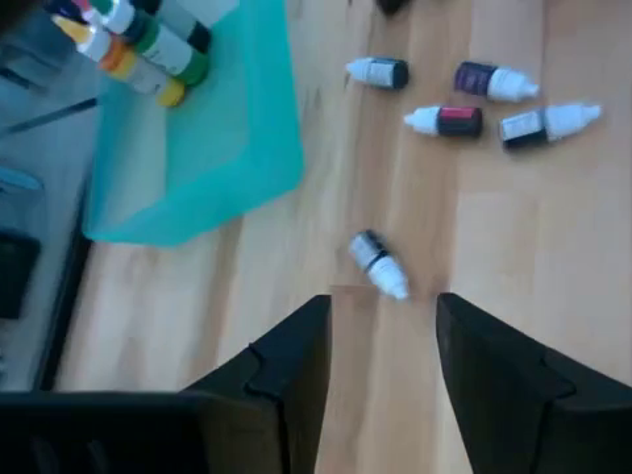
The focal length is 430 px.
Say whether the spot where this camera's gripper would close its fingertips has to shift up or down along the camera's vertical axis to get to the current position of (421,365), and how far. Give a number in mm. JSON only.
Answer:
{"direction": "down", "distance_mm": 52}

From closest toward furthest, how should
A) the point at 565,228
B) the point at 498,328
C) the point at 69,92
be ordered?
1. the point at 498,328
2. the point at 565,228
3. the point at 69,92

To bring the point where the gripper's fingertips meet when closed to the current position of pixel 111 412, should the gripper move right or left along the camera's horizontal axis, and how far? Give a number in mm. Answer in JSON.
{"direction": "left", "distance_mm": 35}

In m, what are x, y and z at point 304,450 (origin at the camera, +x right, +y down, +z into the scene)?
(-0.002, 0.037, 0.074)

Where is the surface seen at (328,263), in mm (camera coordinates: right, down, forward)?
(9, 18, 291)

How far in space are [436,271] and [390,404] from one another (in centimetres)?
8.1

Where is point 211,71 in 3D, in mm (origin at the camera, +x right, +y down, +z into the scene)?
(-104, -165, 436)

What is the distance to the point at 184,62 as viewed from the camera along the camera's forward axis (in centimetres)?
42.3

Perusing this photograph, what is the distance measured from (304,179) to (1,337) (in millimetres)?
2888

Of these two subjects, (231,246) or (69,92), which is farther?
(69,92)

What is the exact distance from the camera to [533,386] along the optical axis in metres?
0.060

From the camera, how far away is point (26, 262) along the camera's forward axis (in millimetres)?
2495

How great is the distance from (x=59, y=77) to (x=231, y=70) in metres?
3.189

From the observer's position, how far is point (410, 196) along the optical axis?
26.7cm

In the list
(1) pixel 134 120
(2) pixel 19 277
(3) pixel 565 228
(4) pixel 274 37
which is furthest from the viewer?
(2) pixel 19 277

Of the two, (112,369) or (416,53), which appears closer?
(416,53)

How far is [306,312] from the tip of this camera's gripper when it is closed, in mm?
25

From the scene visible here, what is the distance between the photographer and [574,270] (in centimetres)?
20.1

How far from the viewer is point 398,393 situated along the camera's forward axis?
23.9 centimetres

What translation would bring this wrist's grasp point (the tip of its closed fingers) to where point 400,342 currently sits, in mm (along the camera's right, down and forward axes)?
(32, 42, 138)

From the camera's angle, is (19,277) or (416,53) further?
(19,277)

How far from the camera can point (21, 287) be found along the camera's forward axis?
246.5 centimetres

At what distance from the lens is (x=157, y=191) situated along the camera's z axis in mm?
433

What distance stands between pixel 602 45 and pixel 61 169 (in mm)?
2928

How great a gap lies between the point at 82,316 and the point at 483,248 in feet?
1.361

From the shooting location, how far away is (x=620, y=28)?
0.709 ft

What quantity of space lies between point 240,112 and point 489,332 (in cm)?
35.3
